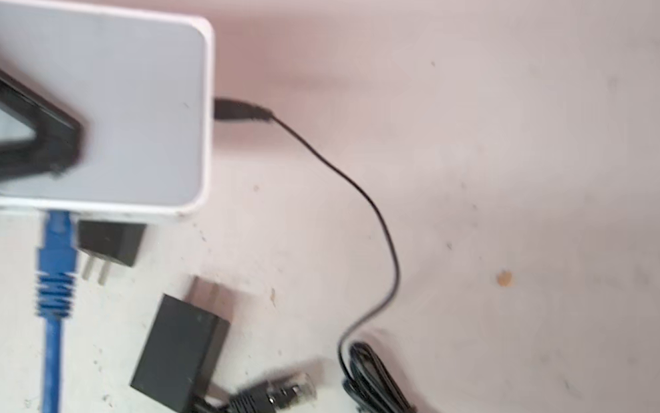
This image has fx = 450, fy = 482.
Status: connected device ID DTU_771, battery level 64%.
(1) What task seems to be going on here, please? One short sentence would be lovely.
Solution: Cables seem to be getting plugged into a white device.
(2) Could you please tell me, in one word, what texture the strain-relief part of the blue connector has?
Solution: Ribbed
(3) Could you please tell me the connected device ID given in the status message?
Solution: The connected device ID is DTU_771.
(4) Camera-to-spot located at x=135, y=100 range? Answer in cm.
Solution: 14.2 cm.
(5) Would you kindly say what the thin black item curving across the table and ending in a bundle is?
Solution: A black cable
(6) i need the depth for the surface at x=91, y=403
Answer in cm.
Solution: 23.6 cm.
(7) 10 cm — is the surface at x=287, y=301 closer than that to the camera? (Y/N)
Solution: N.
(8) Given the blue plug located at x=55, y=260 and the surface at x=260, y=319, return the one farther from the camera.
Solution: The surface at x=260, y=319.
